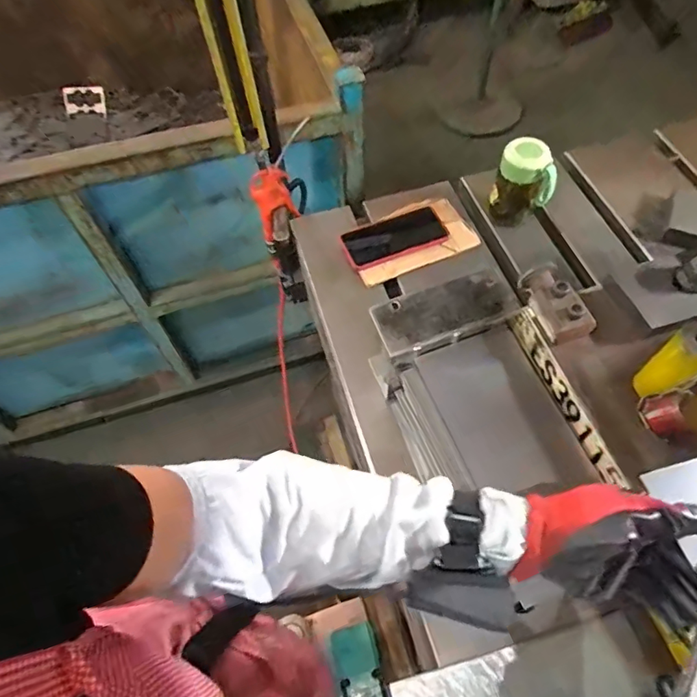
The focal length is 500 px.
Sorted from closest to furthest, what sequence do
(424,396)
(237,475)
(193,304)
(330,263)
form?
1. (237,475)
2. (424,396)
3. (330,263)
4. (193,304)

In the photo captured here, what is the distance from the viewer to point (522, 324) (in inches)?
23.22

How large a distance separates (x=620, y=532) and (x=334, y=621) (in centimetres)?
111.5

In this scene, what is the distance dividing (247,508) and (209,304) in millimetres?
1103

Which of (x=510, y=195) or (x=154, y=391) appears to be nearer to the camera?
(x=510, y=195)

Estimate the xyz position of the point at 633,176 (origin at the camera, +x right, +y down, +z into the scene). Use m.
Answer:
(0.497, -0.300, 0.873)

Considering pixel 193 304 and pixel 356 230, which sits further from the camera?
pixel 193 304

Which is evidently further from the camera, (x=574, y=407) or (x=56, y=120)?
(x=56, y=120)

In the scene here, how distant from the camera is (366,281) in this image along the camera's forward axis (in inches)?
30.31

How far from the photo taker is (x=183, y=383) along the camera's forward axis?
167.7 centimetres

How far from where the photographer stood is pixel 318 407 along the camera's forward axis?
6.286 feet

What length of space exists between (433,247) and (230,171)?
510 mm

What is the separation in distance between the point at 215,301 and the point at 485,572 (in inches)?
45.90

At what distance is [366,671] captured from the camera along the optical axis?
3.726ft

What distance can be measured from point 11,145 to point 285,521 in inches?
71.42

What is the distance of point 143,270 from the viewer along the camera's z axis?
1.232m

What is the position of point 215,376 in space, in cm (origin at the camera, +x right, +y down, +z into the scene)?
(-44.6, 9.4, 167.6)

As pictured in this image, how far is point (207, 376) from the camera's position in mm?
1660

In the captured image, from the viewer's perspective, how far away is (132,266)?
1.215m

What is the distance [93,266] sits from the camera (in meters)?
1.193

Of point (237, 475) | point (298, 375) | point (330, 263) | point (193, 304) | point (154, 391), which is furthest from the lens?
point (298, 375)

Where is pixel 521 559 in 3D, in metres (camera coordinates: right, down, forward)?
(0.123, 0.150, 0.357)

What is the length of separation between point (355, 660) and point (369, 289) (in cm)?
89.1
